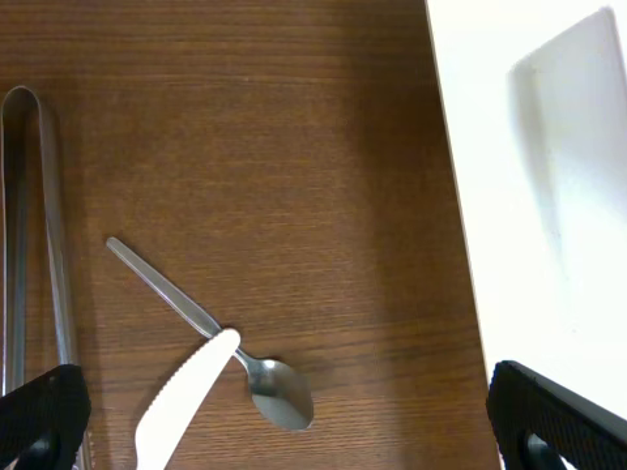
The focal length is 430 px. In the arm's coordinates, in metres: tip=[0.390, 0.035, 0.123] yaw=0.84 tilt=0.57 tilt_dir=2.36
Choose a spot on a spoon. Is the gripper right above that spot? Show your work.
Spoon: pixel (280, 389)
Going straight down, the gripper lands at: (280, 328)
Gap right in the picture ~ 0.001 m
Gap up in the picture ~ -0.029 m
Picture right, in the arm's axes = (cos(yaw), sin(yaw)) = (cos(0.84), sin(0.84)) = (0.667, 0.745)
Picture up, in the arm's axes = (-sin(yaw), cos(yaw)) = (-0.745, 0.667)
Move = gap right * picture right + gap up * picture up = 0.001 * (0.667, 0.745) + (-0.029) * (-0.745, 0.667) = (0.022, -0.019) m
Goal = tip + move = (0.390, 0.035) + (0.022, -0.019) = (0.412, 0.016) m
Distance to move = sqrt(0.022**2 + (-0.019)**2) = 0.029 m
Lined up (within 0.02 m)? 0.029 >= 0.02, so no
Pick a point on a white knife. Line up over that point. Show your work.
White knife: pixel (166, 418)
Going straight down, the gripper lands at: (280, 328)
Gap right in the picture ~ -0.058 m
Gap up in the picture ~ -0.046 m
Picture right, in the arm's axes = (cos(yaw), sin(yaw)) = (cos(0.84), sin(0.84)) = (0.667, 0.745)
Picture up, in the arm's axes = (-sin(yaw), cos(yaw)) = (-0.745, 0.667)
Move = gap right * picture right + gap up * picture up = -0.058 * (0.667, 0.745) + (-0.046) * (-0.745, 0.667) = (-0.004, -0.074) m
Goal = tip + move = (0.390, 0.035) + (-0.004, -0.074) = (0.386, -0.039) m
Distance to move = sqrt((-0.004)**2 + (-0.074)**2) = 0.074 m
Lined up to begin with (within 0.02 m)? 0.074 >= 0.02, so no
